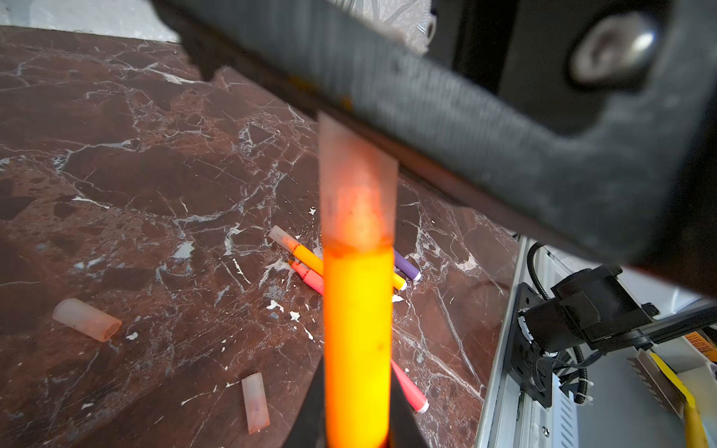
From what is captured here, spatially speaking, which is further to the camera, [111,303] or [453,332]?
[453,332]

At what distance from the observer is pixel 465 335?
348mm

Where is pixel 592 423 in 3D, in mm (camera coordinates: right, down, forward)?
(330, 264, 353)

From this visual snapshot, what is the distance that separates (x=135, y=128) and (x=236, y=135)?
11.5 cm

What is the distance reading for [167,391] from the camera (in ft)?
0.61

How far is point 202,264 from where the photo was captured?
0.25 m

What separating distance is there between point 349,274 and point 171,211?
0.959 feet

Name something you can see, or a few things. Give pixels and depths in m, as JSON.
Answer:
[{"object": "purple pen", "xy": [407, 267], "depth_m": 0.357}, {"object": "capped orange pen", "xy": [306, 258], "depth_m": 0.292}, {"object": "translucent pen cap", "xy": [357, 186], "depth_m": 0.047}]

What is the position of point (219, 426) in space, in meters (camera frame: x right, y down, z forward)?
(-0.103, 0.142, 0.187)

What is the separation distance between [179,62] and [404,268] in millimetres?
482

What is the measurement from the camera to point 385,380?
2.25 inches

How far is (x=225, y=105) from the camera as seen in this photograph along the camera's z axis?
408mm

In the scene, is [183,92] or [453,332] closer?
[453,332]

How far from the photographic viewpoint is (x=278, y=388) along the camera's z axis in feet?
0.71

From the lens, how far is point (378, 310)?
2.09 inches

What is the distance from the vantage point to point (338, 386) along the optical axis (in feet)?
0.18

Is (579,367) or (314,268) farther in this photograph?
(579,367)

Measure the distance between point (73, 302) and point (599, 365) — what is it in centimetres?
69.9
